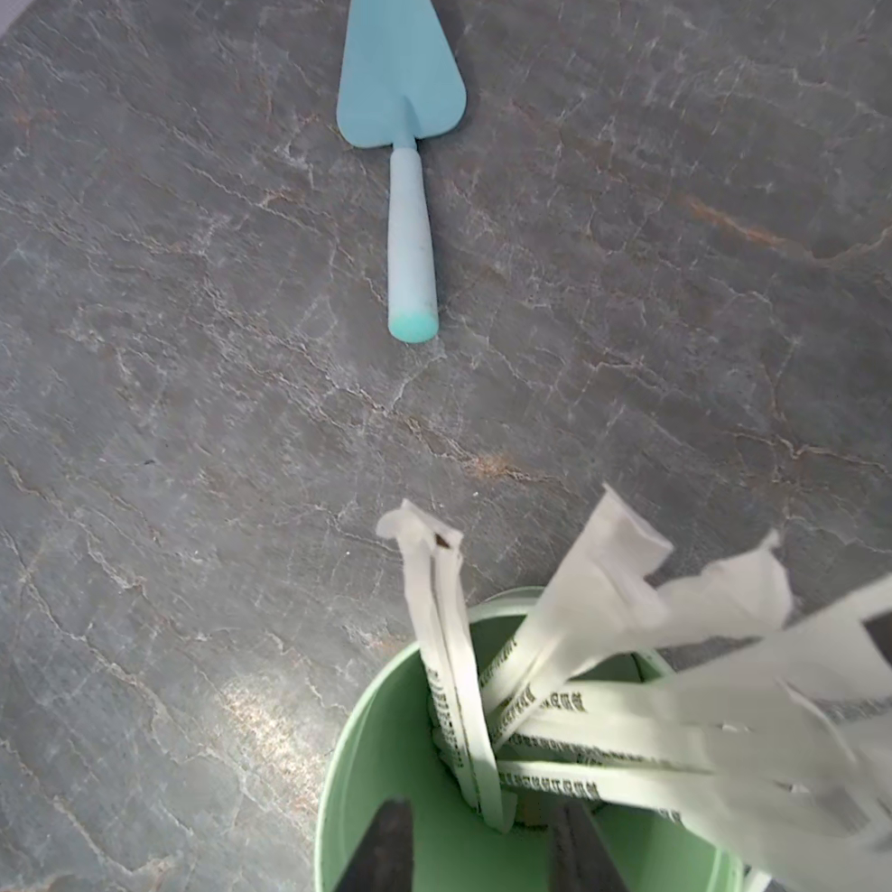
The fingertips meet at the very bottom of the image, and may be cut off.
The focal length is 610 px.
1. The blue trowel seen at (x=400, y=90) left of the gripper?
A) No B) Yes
B)
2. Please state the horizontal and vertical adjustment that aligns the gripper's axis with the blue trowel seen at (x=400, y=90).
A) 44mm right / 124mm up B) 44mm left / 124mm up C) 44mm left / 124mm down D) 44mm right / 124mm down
B)
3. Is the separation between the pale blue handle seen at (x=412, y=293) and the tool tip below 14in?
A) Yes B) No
A)
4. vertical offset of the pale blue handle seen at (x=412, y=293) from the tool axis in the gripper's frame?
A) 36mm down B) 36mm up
B)
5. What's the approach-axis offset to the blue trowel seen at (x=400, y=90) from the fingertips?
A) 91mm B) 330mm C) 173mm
B)
